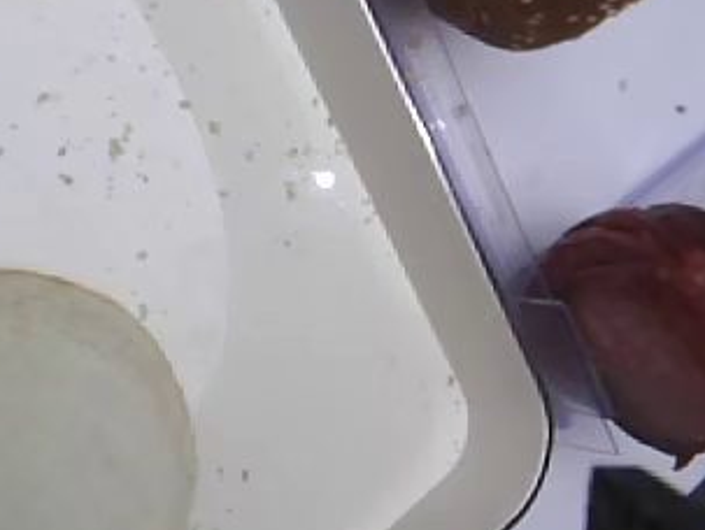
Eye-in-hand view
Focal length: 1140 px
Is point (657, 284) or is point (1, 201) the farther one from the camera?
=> point (657, 284)
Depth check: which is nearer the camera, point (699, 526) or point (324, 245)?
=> point (699, 526)
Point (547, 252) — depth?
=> 334 mm
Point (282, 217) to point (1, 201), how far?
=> 75 mm
